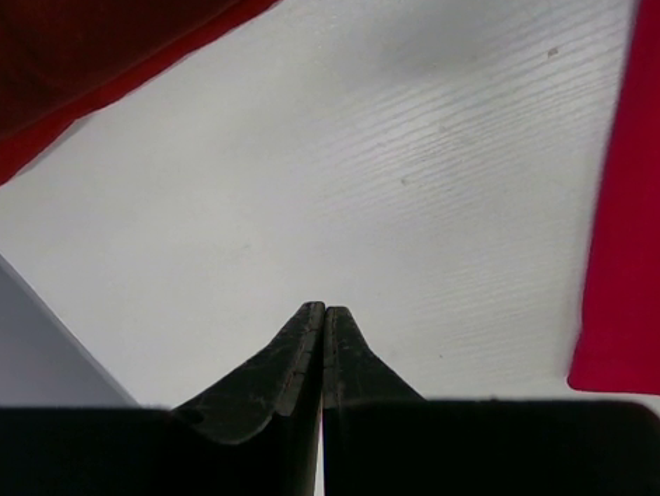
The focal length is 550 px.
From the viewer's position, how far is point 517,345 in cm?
26.9

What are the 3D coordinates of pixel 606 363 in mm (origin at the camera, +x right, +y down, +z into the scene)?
(134, 56, 260)

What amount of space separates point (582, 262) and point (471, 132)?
79 mm

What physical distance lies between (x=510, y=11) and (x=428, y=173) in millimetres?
68

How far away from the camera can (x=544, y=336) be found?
0.263 m

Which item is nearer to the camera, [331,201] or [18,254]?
[331,201]

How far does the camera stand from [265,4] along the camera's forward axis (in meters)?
0.192

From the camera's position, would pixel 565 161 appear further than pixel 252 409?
Yes

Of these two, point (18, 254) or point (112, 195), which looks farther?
point (18, 254)

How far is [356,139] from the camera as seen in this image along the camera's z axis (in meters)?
0.225

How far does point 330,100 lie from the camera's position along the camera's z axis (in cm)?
21.8

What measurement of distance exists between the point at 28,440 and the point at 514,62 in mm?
199

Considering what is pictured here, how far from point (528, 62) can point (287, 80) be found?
9.1 centimetres

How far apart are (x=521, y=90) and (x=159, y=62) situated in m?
0.135

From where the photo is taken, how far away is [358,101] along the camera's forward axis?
0.216 m

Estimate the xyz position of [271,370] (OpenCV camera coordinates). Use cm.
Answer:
(-1.0, 2.1, 9.5)

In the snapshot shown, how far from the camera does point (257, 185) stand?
0.247 meters

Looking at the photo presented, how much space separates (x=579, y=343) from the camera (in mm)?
259

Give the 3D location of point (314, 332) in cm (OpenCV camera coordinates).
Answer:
(-0.3, 1.8, 11.6)

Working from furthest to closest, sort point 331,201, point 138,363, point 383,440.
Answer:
point 138,363
point 331,201
point 383,440

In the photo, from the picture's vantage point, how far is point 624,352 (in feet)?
0.833

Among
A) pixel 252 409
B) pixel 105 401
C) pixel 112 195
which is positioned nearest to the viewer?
pixel 252 409

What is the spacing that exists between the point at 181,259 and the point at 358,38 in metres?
0.144
